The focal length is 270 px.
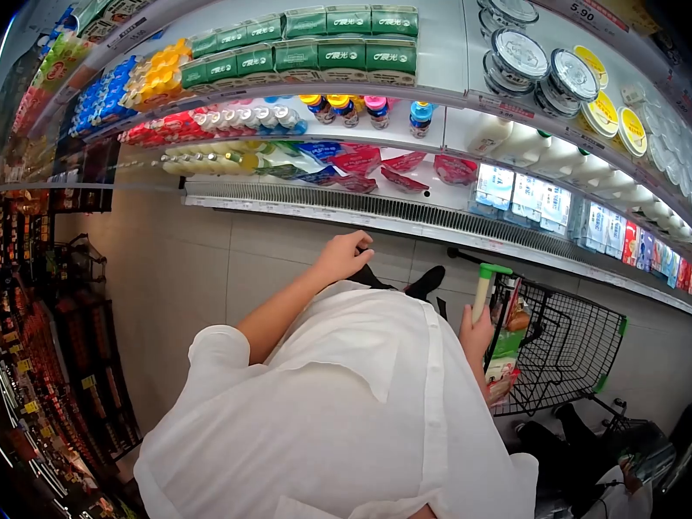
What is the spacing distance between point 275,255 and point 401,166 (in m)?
1.034

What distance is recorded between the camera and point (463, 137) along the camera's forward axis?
2.181 ft

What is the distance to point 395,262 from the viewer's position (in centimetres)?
161.2

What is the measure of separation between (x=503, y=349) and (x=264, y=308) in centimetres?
79.5

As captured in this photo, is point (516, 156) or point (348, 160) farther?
point (348, 160)

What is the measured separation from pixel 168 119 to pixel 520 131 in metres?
1.017

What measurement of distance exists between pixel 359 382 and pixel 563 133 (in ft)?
1.651

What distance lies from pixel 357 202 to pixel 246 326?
770 mm

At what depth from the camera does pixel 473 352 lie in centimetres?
52.8

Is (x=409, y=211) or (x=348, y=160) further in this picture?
(x=409, y=211)

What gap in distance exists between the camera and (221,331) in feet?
1.060

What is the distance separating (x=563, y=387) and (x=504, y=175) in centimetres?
91.7

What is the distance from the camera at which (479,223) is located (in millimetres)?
1033

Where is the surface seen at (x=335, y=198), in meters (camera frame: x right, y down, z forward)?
(-0.046, -0.264, 1.146)

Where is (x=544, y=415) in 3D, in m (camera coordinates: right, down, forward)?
(1.575, 1.193, 1.383)

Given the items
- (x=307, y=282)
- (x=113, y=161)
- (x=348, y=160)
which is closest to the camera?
(x=307, y=282)

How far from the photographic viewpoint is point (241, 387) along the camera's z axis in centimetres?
21.4

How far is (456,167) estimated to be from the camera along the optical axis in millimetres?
869

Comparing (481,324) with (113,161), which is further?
(113,161)

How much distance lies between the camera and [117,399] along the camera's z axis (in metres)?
2.615

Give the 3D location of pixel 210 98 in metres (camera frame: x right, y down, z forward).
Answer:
(-0.281, -0.346, 0.438)

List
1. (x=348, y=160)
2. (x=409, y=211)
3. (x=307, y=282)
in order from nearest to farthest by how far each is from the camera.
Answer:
(x=307, y=282) < (x=348, y=160) < (x=409, y=211)

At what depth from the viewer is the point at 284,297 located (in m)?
0.488
